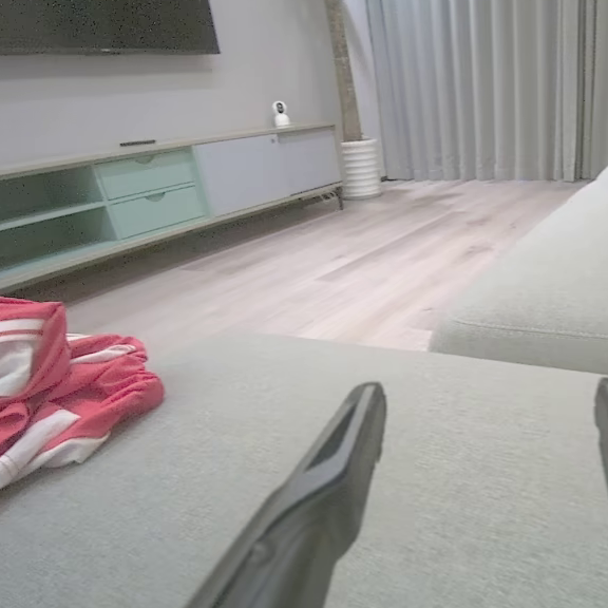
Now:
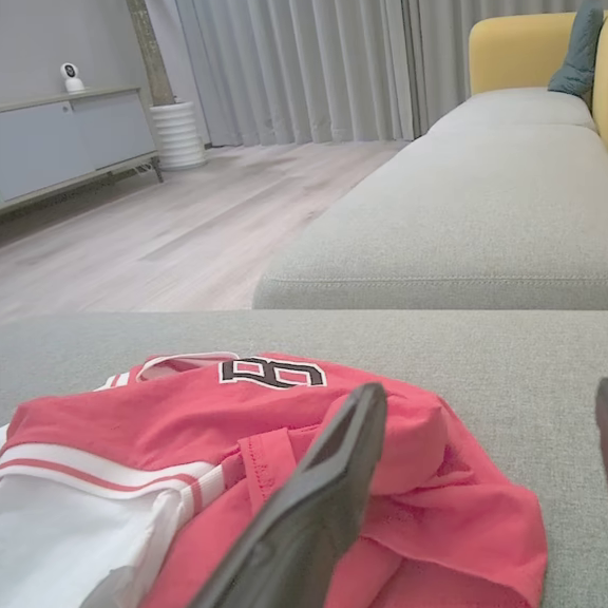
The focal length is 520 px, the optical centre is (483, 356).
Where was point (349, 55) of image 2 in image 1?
[522, 99]
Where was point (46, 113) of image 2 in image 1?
[258, 143]
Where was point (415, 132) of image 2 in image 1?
[576, 173]
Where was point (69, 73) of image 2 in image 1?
[279, 109]
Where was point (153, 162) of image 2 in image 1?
[337, 190]
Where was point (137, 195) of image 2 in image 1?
[321, 220]
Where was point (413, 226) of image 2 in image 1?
[602, 278]
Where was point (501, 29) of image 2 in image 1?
out of view
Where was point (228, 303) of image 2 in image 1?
[392, 328]
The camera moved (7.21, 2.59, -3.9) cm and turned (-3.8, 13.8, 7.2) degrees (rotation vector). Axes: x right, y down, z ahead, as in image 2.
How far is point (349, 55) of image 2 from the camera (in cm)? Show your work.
Match in image 1: (522, 99)
Lens distortion: small
Corrected for the turn = (522, 99) rotated by (3.8, -13.8, -7.2) degrees = (358, 54)
Shift in x = 358 - 349 = 9 px, too small to triangulate
Estimated depth ≈ 344.7 cm
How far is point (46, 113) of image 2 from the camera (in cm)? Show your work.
Match in image 1: (258, 143)
Lens distortion: too large to triangulate
Estimated depth ≈ 216.4 cm
